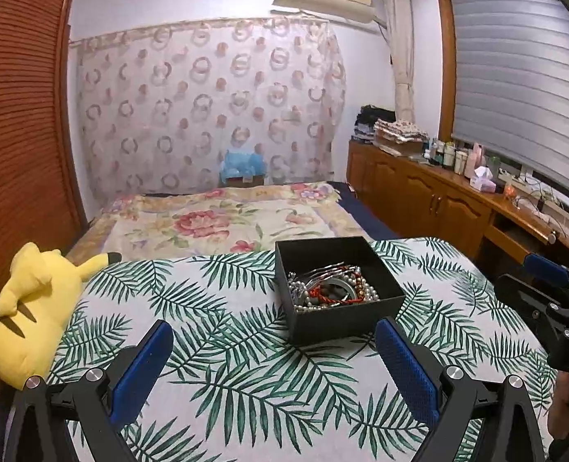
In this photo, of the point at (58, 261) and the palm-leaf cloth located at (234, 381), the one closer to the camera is the palm-leaf cloth located at (234, 381).
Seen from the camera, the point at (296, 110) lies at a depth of 1.97m.
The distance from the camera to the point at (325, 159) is 2.21m.
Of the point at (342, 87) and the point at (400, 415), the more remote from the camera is the point at (342, 87).
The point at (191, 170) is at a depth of 1.98m.
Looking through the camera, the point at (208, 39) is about 1.52m away.
